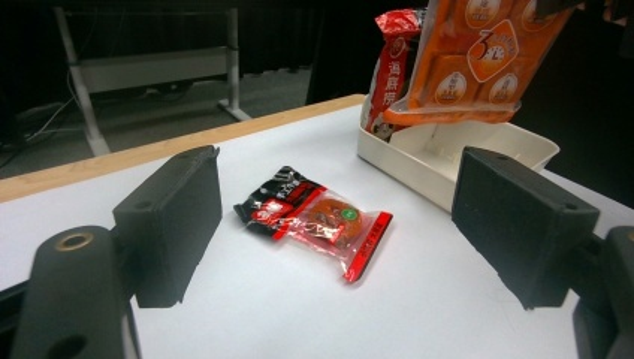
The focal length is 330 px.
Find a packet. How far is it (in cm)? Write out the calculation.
Position in the image: (292, 208)
Edges: (258, 189), (374, 250)
Size in pixels = √((374 - 258)² + (250 - 189)²) = 131 px
True size ≈ 15.3 cm
Distance = focal length × true size / size in pixels = 330 × 15.3 / 131 = 38.5 cm
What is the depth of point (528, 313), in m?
0.309
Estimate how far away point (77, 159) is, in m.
1.460
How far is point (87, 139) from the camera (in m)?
1.586
